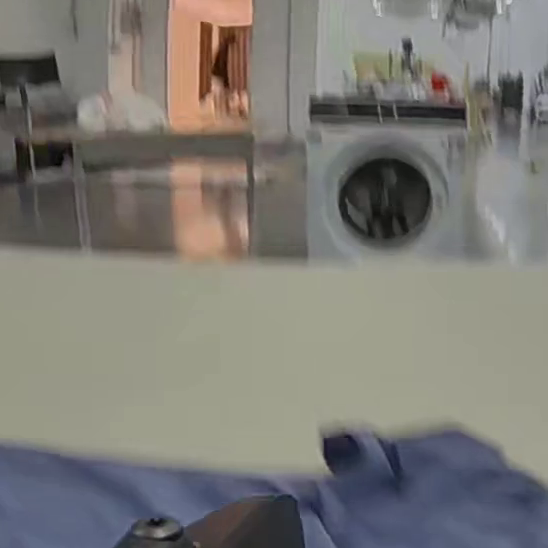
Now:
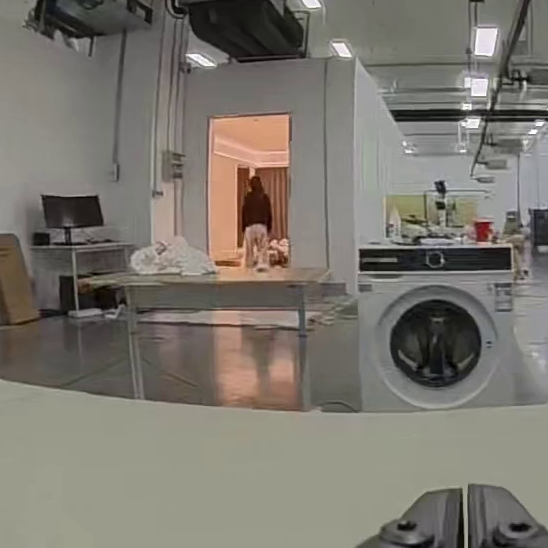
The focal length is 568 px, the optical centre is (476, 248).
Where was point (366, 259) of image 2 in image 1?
[317, 108]
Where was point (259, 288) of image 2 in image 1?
[209, 140]
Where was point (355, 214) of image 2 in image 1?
[318, 71]
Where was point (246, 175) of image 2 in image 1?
[209, 32]
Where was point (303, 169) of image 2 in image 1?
[266, 23]
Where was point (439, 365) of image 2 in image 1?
[389, 222]
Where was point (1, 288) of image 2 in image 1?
out of view
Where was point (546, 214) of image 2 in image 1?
[515, 81]
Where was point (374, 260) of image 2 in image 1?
[325, 110]
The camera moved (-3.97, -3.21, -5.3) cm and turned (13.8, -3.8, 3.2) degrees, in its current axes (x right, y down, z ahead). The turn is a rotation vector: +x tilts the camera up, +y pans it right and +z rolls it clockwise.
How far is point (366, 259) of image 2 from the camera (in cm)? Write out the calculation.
In image 1: (317, 108)
Lens distortion: too large to triangulate
Estimated depth ≈ 210.9 cm
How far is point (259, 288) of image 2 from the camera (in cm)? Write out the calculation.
In image 1: (209, 140)
Lens distortion: too large to triangulate
Estimated depth ≈ 202.8 cm
